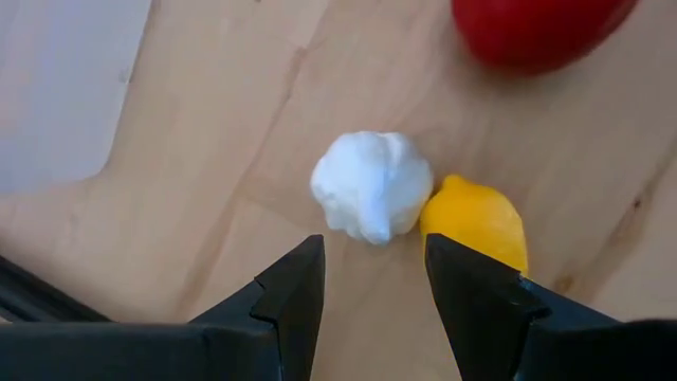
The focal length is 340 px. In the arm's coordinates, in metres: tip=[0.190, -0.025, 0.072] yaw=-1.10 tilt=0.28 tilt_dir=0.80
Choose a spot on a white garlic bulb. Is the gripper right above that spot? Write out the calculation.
White garlic bulb: pixel (372, 200)
Going straight down, the gripper lands at: (373, 230)
Offset right in the image ≈ 0.000 m
Offset up in the image ≈ 0.013 m
Image right, in the arm's axes = (cos(yaw), sin(yaw)) = (cos(-1.10), sin(-1.10)) = (0.454, -0.891)
Image up, in the arm's axes = (-sin(yaw), cos(yaw)) = (0.891, 0.454)
Move = offset right × image right + offset up × image up = 0.000 × (0.454, -0.891) + 0.013 × (0.891, 0.454) = (0.012, 0.006) m
Target = tip + move = (0.190, -0.025) + (0.012, 0.006) = (0.202, -0.019) m
Distance to move = √(0.012² + 0.006²) = 0.013 m
Lined up (within 0.02 m)? 0.013 < 0.02, so yes
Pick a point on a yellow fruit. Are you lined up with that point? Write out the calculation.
Yellow fruit: pixel (473, 218)
Going straight down, the gripper lands at: (373, 230)
Offset right in the image ≈ 0.043 m
Offset up in the image ≈ 0.005 m
Image right, in the arm's axes = (cos(yaw), sin(yaw)) = (cos(-1.10), sin(-1.10)) = (0.454, -0.891)
Image up, in the arm's axes = (-sin(yaw), cos(yaw)) = (0.891, 0.454)
Move = offset right × image right + offset up × image up = 0.043 × (0.454, -0.891) + 0.005 × (0.891, 0.454) = (0.024, -0.036) m
Target = tip + move = (0.190, -0.025) + (0.024, -0.036) = (0.214, -0.061) m
Distance to move = √(0.024² + (-0.036)²) = 0.043 m
Lined up (within 0.02 m)? 0.043 ≥ 0.02, so no
